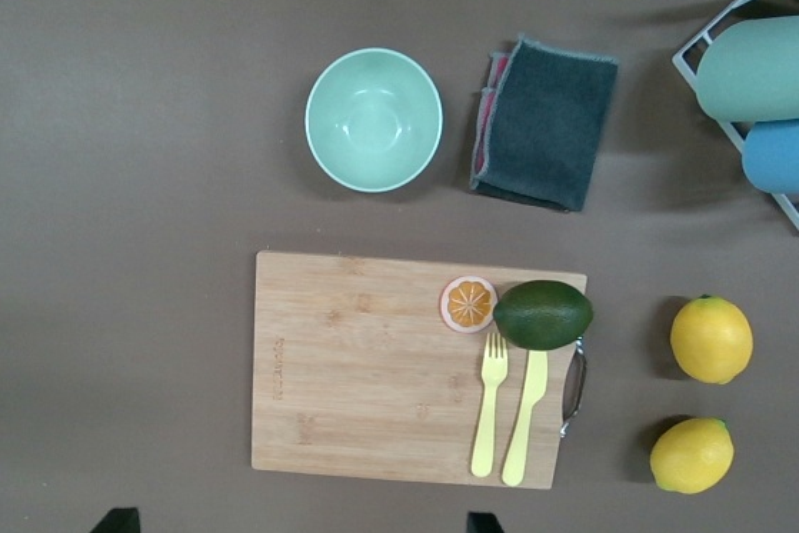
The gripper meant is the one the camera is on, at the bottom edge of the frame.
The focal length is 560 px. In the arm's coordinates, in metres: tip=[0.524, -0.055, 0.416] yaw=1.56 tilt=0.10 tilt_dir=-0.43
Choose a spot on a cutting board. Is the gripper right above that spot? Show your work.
Cutting board: at (368, 389)
Where the gripper would land: (345, 302)
Offset right in the picture: about 0.022 m
Offset up in the picture: about -0.093 m
Picture right, in the arm's axes = (cos(yaw), sin(yaw)) = (cos(1.56), sin(1.56)) = (0.011, 1.000)
Picture up, in the arm's axes = (-sin(yaw), cos(yaw)) = (-1.000, 0.011)
Move = offset right * picture right + offset up * picture up = 0.022 * (0.011, 1.000) + (-0.093) * (-1.000, 0.011) = (0.093, 0.021) m
Target = tip + move = (0.524, -0.055) + (0.093, 0.021) = (0.617, -0.034) m
Distance to move = sqrt(0.093^2 + 0.021^2) = 0.095 m
Lined up (within 0.02 m)? 0.095 >= 0.02, so no
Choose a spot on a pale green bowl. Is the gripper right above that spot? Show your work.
Pale green bowl: at (375, 110)
Where the gripper would land: (345, 302)
Offset right in the picture: about 0.030 m
Offset up in the picture: about 0.181 m
Picture right, in the arm's axes = (cos(yaw), sin(yaw)) = (cos(1.56), sin(1.56)) = (0.011, 1.000)
Picture up, in the arm's axes = (-sin(yaw), cos(yaw)) = (-1.000, 0.011)
Move = offset right * picture right + offset up * picture up = 0.030 * (0.011, 1.000) + 0.181 * (-1.000, 0.011) = (-0.181, 0.032) m
Target = tip + move = (0.524, -0.055) + (-0.181, 0.032) = (0.343, -0.023) m
Distance to move = sqrt((-0.181)^2 + 0.032^2) = 0.184 m
Lined up (within 0.02 m)? 0.184 >= 0.02, so no
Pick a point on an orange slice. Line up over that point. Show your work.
Orange slice: at (466, 300)
Where the gripper would land: (345, 302)
Offset right in the picture: about 0.120 m
Offset up in the picture: about 0.000 m
Picture right, in the arm's axes = (cos(yaw), sin(yaw)) = (cos(1.56), sin(1.56)) = (0.011, 1.000)
Picture up, in the arm's axes = (-sin(yaw), cos(yaw)) = (-1.000, 0.011)
Move = offset right * picture right + offset up * picture up = 0.120 * (0.011, 1.000) + 0.000 * (-1.000, 0.011) = (0.001, 0.120) m
Target = tip + move = (0.524, -0.055) + (0.001, 0.120) = (0.525, 0.065) m
Distance to move = sqrt(0.001^2 + 0.120^2) = 0.120 m
Lined up to begin with (within 0.02 m)? 0.120 >= 0.02, so no
